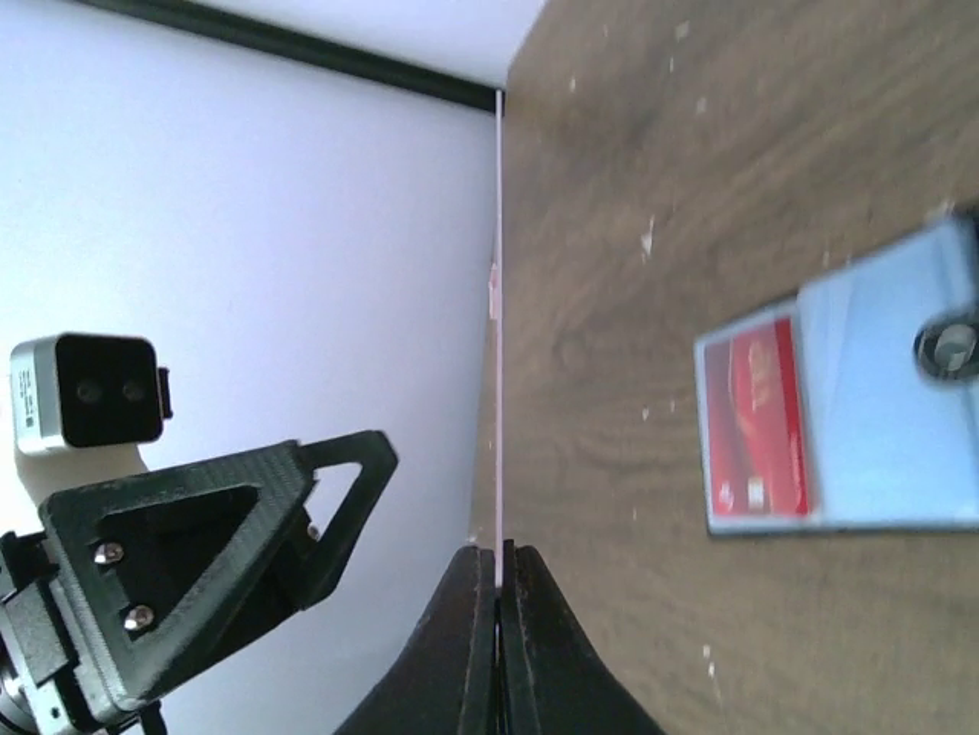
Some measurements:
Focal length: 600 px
**What length does the red credit card near column 753, row 391 have?**
8.4 cm

**i need the depth for the red credit card near column 753, row 391**
27.0 cm

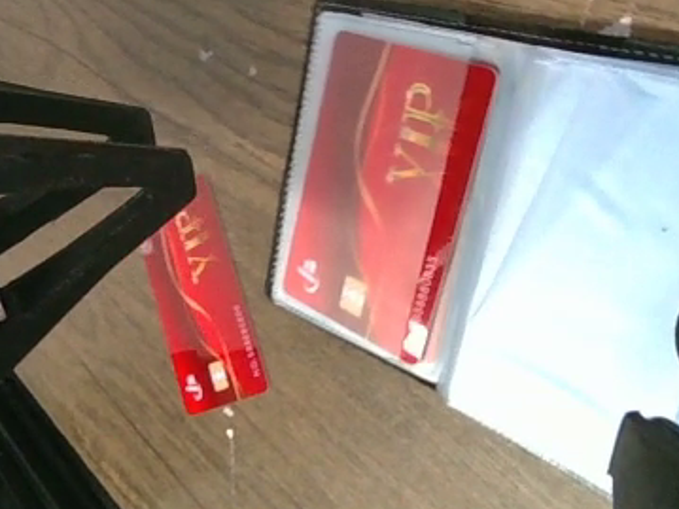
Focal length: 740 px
**i need the depth for the red credit card near column 403, row 110**
20.4 cm

